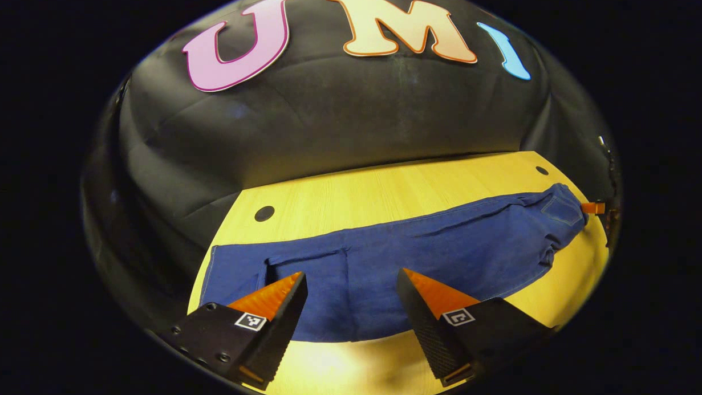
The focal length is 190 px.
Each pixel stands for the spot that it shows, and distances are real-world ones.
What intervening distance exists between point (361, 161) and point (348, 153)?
0.138 ft

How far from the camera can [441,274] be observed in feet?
0.695

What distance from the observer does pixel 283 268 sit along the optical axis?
10.08 inches

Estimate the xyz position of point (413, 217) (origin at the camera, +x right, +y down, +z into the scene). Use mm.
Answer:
(113, 40, 312)

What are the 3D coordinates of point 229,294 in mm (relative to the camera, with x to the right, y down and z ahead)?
(-206, 187, 216)

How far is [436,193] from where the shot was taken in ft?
1.200

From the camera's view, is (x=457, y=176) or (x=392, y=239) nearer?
(x=392, y=239)

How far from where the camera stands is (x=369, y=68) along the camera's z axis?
28.0 centimetres

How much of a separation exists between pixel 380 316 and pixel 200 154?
573 millimetres

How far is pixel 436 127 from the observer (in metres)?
0.383

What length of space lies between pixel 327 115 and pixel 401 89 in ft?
0.575

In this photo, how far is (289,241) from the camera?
305 mm

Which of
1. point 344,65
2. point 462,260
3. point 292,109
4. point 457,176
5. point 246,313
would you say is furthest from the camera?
point 457,176

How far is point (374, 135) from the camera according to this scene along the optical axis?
39.6 centimetres

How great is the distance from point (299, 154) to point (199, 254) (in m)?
0.634

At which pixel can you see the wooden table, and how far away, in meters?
(384,192), 0.393 meters

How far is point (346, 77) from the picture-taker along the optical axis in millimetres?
293

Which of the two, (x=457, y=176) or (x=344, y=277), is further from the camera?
(x=457, y=176)
